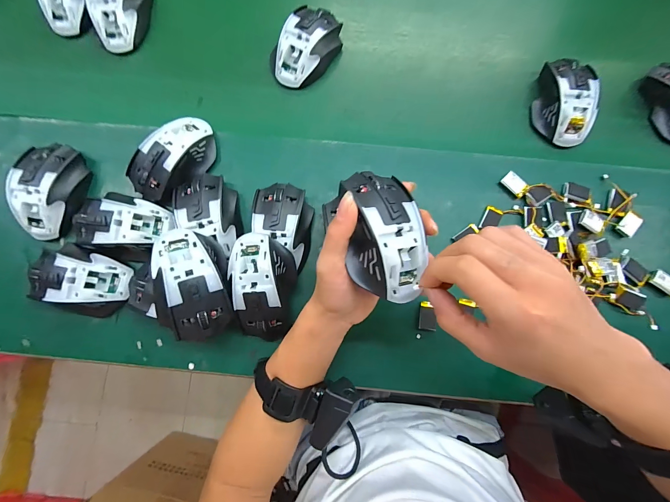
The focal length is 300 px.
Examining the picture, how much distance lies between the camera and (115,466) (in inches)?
41.33

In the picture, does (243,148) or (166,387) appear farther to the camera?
(166,387)

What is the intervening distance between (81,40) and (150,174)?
0.26m

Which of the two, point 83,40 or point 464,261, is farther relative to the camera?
point 83,40

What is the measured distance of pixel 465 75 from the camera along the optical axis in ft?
1.39

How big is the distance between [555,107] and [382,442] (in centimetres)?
46.7

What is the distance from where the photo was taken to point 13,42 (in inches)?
17.04

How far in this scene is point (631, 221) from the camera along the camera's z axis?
375mm

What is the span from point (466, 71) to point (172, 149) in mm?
404

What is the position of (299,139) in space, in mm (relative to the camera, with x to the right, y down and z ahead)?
(-47, -148, 403)

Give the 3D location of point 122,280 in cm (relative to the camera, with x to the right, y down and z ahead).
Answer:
(-25.5, 3.6, 36.2)

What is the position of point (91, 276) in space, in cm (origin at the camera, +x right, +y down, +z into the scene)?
(-28.0, 3.0, 34.8)

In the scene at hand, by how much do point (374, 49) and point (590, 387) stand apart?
0.45 meters

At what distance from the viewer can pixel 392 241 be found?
9.27 inches

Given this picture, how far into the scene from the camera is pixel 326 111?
0.41 meters

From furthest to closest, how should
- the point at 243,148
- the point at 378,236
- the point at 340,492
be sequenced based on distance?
the point at 243,148 → the point at 340,492 → the point at 378,236

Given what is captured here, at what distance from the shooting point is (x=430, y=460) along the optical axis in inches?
13.14

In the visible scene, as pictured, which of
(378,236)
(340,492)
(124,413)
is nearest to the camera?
(378,236)

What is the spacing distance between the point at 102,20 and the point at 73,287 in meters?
0.36

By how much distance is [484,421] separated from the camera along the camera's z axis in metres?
0.43

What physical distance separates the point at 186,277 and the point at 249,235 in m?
0.08

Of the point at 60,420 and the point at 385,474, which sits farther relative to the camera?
the point at 60,420

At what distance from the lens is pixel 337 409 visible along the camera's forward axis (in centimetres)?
29.0
